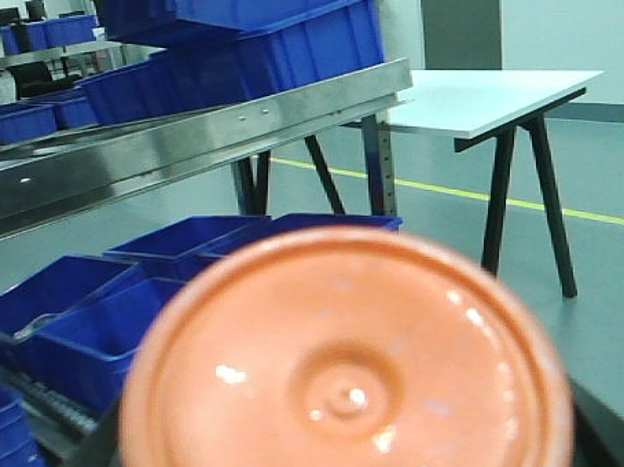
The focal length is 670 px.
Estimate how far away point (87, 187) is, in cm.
106.5
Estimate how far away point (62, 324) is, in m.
1.48
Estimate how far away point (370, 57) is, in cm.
151.1
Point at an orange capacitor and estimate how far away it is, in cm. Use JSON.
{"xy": [345, 403], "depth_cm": 8.3}
